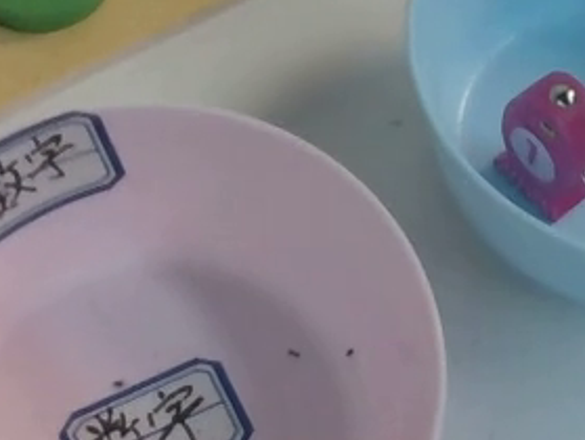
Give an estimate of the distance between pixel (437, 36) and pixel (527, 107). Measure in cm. From pixel (437, 36) to pixel (527, 107) it is 3.3 centimetres.
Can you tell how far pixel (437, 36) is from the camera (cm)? Along the camera's viewing axis, pixel (437, 36) is 30.8 centimetres out.
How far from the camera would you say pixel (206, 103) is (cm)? From the lens, pixel (206, 103) is about 33.1 centimetres away.
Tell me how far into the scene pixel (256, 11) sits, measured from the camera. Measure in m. The camera sees pixel (256, 11) at a depth of 0.345 metres.
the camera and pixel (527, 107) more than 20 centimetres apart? yes
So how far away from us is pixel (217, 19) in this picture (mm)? Pixel (217, 19) sits 344 millimetres from the camera.
